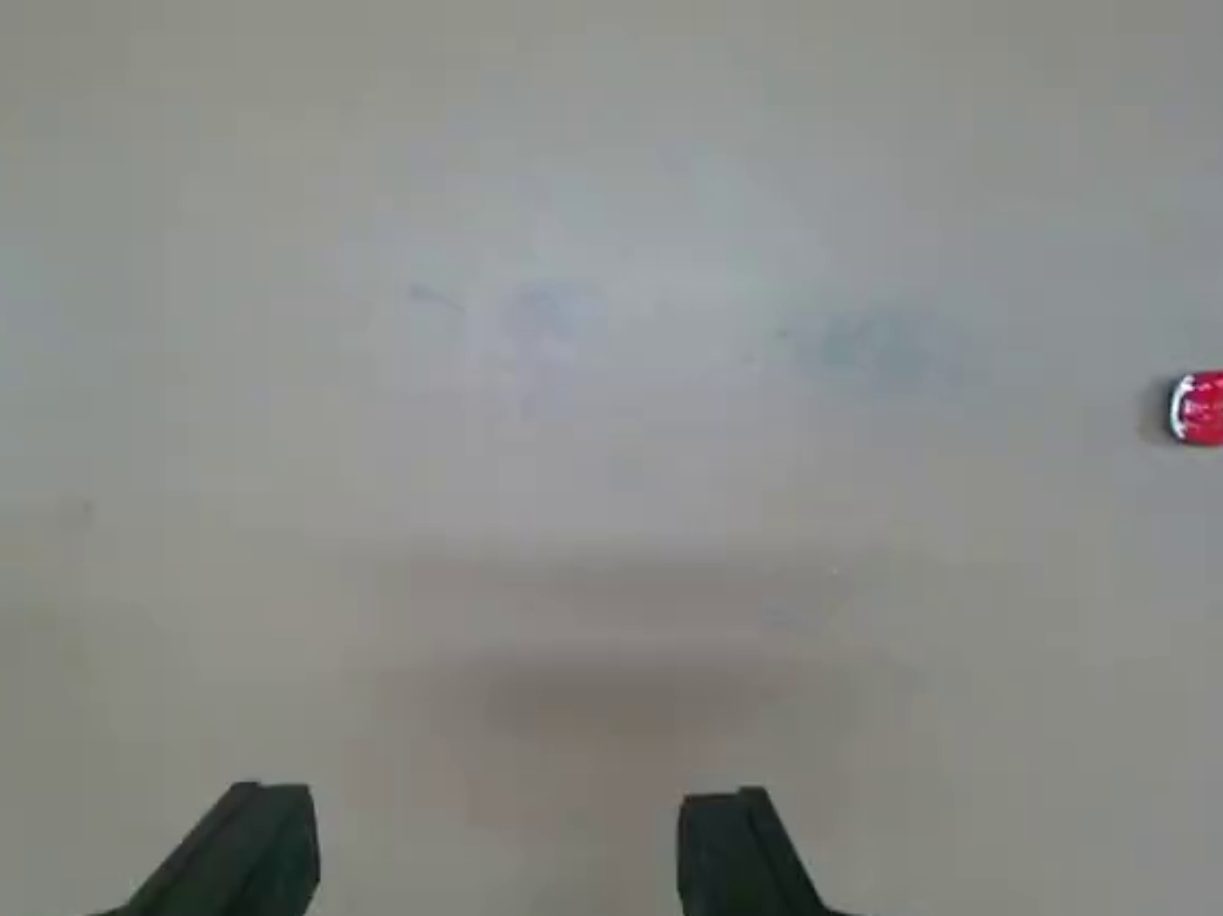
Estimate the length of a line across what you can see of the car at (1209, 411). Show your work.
True span ≈ 4.8 cm
Edge pixels: (1209, 372), (1209, 447)
Span in pixels = 447 − 372 = 75 px
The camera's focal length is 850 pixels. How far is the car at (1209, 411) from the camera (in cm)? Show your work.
Depth = focal length × true span / span in pixels = 850 × 4.8 / 75 = 54.4 cm
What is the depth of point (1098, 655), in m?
0.576
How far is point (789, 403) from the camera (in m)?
0.561
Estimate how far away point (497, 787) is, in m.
0.611
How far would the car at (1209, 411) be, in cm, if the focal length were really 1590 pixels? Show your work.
Depth = focal length × true span / span in pixels = 1590 × 4.8 / 75 = 101.8 cm
